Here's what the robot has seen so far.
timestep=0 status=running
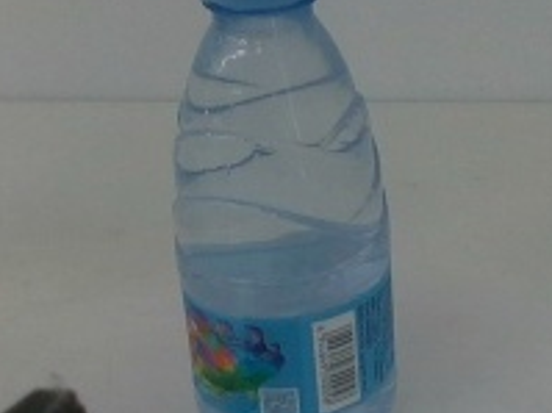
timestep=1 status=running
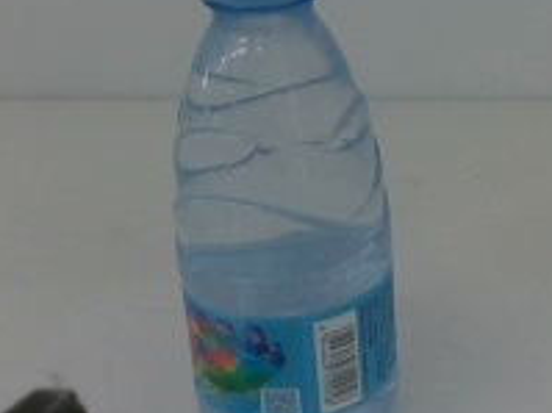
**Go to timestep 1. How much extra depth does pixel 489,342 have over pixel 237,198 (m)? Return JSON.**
{"estimate_m": 0.096}

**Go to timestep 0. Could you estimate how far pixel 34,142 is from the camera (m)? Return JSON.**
{"estimate_m": 0.634}

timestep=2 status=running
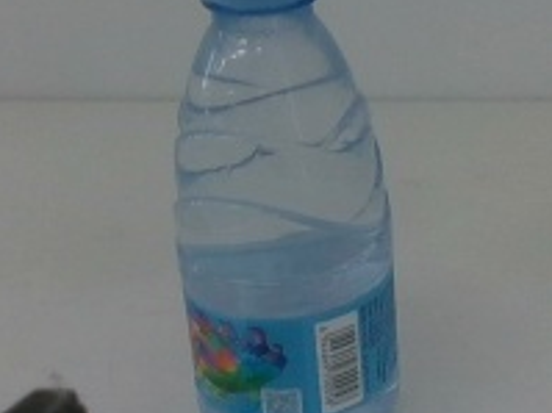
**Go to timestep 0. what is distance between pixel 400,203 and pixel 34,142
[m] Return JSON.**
{"estimate_m": 0.194}

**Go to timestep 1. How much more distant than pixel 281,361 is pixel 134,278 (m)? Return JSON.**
{"estimate_m": 0.138}

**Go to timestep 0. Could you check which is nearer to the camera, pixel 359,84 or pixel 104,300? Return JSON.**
{"estimate": "pixel 104,300"}

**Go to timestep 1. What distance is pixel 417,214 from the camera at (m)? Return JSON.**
{"estimate_m": 0.538}

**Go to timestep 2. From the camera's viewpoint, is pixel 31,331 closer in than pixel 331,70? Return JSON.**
{"estimate": false}

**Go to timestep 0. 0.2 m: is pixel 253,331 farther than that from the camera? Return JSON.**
{"estimate": true}

